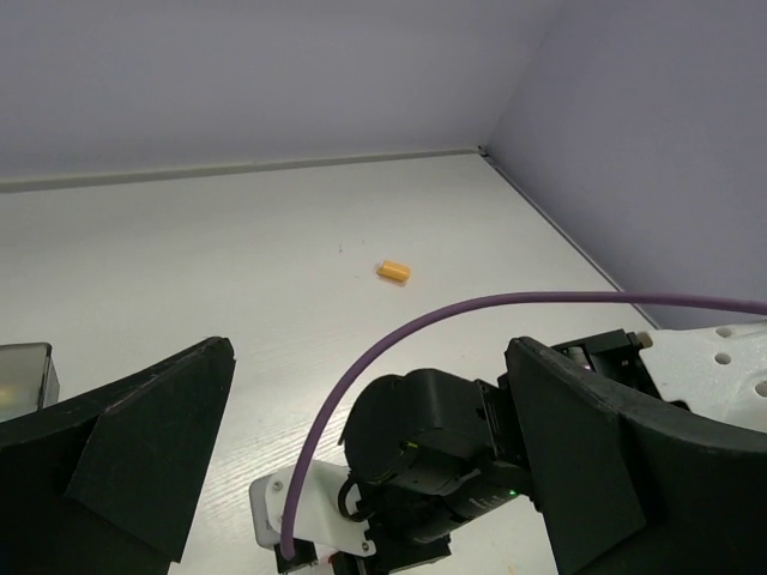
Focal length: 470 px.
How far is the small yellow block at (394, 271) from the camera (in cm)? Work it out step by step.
Real size ≈ 4.4 cm
Opposite edges: (380, 266), (409, 276)
Size in pixels = √((409 − 380)² + (276 − 266)²) = 31 px
Distance = focal length × real size / size in pixels = 470 × 4.4 / 31 = 66.7 cm
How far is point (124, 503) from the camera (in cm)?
9.1
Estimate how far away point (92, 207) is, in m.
0.577
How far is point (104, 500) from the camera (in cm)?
8.5
